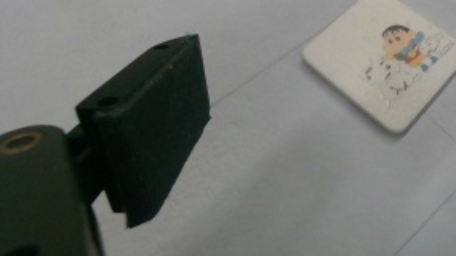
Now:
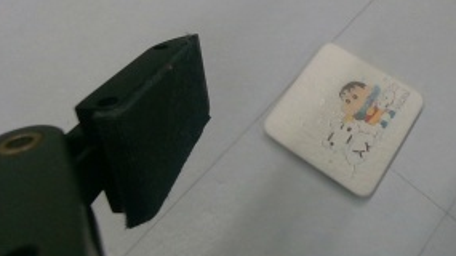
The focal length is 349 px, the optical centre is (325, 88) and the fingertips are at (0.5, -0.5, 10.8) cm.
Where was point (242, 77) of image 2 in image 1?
[286, 8]
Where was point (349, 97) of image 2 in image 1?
[392, 38]
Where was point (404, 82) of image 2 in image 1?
[449, 33]
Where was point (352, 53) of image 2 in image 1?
[399, 0]
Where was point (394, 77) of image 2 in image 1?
[439, 27]
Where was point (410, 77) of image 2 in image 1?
[455, 31]
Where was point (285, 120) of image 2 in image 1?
[324, 50]
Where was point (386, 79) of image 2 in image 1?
[431, 27]
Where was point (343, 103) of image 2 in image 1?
[385, 42]
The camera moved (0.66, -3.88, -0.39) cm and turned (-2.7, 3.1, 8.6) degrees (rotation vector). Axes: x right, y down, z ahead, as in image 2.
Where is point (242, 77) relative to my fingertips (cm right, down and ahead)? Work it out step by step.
In image 1: (286, 8)
Lens distortion: small
With the camera's turn undone = (286, 8) rotated by (2.7, -3.1, -8.6) degrees = (253, -2)
Disparity in y = -2 - 77 = -79 px
Pixels from centre = -2 - 88 = -90 px
Depth = (focal length · move down - pixels from centre · move ahead) / disparity = (349 · (-3.88) - (-90) · (-0.39)) / (-79) = (-1354.12 - 35.1) / (-79) = -1389.22 / (-79) = 17.6 cm
Right of the camera = (x - centre x) · depth / focal length = (242 - 325) · 17.6 / 349 = -4.2 cm
Down from the camera = (y - centre y) · depth / focal length = (77 - 88) · 17.6 / 349 = -0.6 cm
From the fingertips = (right, down, depth) - fingertips = (-4.2, -0.6, 17.6) - (0.5, -0.5, 10.8) = (-4.7, -0.1, 6.8) cm
Between the fingers? no
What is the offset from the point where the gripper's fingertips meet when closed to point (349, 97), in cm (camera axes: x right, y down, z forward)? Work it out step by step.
In image 1: (392, 38)
Lens distortion: small
With the camera's turn undone = (392, 38) rotated by (2.7, -3.1, -8.6) degrees = (364, 14)
Disparity in y = 14 - 97 = -83 px
Pixels from centre = 14 - 88 = -74 px
Depth = (focal length · move down - pixels from centre · move ahead) / disparity = (349 · (-3.88) - (-74) · (-0.39)) / (-83) = (-1354.12 - 28.86) / (-83) = -1382.98 / (-83) = 16.7 cm
Right of the camera = (x - centre x) · depth / focal length = (349 - 325) · 16.7 / 349 = 1.1 cm
Down from the camera = (y - centre y) · depth / focal length = (97 - 88) · 16.7 / 349 = 0.4 cm
From the fingertips = (right, down, depth) - fingertips = (1.1, 0.4, 16.7) - (0.5, -0.5, 10.8) = (0.6, 0.9, 5.9) cm
Between the fingers? no
